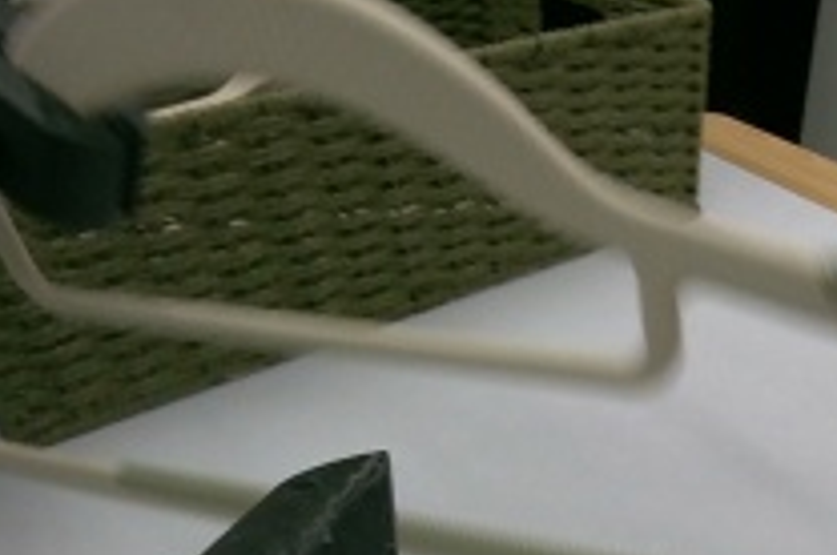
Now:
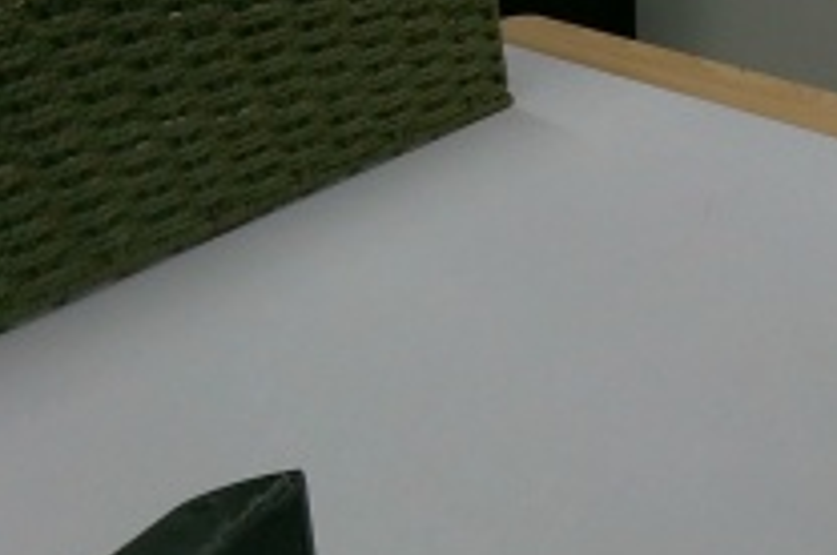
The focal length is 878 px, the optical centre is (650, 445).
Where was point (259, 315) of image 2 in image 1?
[446, 404]
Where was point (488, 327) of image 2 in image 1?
[659, 453]
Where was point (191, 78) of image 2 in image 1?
[420, 176]
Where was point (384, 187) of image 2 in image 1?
[570, 285]
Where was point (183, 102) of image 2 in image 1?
[409, 196]
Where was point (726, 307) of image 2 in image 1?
out of view
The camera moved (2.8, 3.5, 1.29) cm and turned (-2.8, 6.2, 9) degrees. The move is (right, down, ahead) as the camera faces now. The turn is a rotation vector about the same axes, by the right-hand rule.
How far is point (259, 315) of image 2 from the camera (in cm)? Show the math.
Match in image 1: (446, 404)
Lens distortion: small
Without the rotation = (446, 404) rotated by (2.8, -6.2, -9) degrees = (335, 400)
Parallax in y = 400 − 315 = 85 px
Pixels from centre = 400 − 445 = -45 px
Depth = (focal length × move down − pixels from centre × move ahead) / parallax = (878 × 3.5 − (-45) × 1.29) / 85 = (3073 − (-58.05)) / 85 = 3131.05 / 85 = 36.8 cm
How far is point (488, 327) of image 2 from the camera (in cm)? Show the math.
Match in image 1: (659, 453)
Lens distortion: small
Without the rotation = (659, 453) rotated by (2.8, -6.2, -9) degrees = (562, 416)
Parallax in y = 416 − 327 = 89 px
Pixels from centre = 416 − 445 = -29 px
Depth = (focal length × move down − pixels from centre × move ahead) / parallax = (878 × 3.5 − (-29) × 1.29) / 89 = (3073 − (-37.41)) / 89 = 3110.41 / 89 = 34.9 cm
